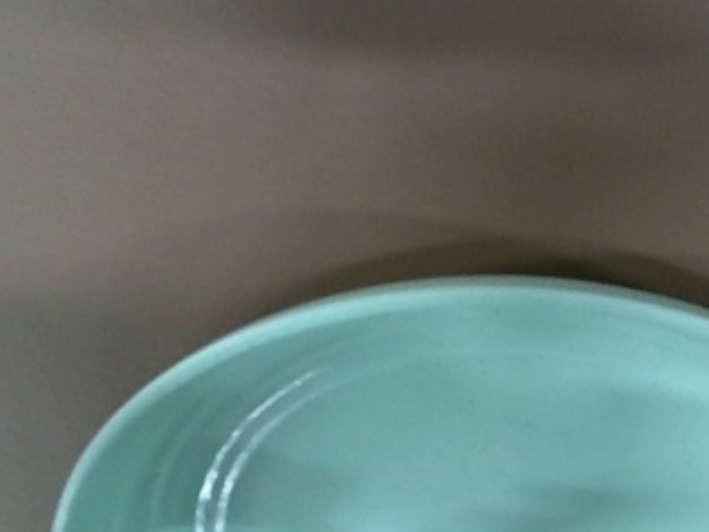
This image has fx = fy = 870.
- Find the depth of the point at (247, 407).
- 6.9 inches
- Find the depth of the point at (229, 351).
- 5.8 inches
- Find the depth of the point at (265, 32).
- 5.8 inches
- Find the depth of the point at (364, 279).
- 6.6 inches
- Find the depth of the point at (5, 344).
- 7.5 inches
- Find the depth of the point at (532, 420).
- 6.7 inches
